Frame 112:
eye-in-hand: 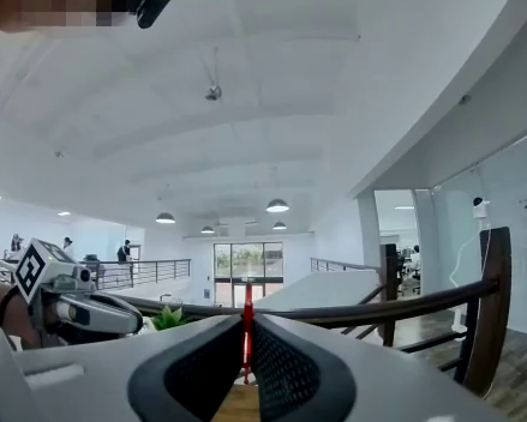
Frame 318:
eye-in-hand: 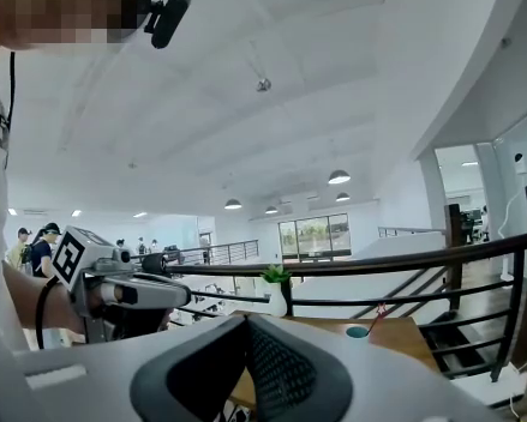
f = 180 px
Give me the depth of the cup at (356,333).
Estimated at 58 cm.
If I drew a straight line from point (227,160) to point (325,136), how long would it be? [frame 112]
I get 190 cm.
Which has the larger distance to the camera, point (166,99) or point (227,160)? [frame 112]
Point (227,160) lies farther out.
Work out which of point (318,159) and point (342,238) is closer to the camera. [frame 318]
Point (318,159) is in front.
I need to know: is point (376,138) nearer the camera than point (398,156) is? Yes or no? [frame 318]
No
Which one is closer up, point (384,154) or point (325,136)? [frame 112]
Point (384,154) is nearer the lens.
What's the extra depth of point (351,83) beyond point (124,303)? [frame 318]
Roughly 211 cm farther from the camera.
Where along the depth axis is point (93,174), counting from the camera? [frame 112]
That's 302 cm.
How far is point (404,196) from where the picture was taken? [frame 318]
That's 299 cm.
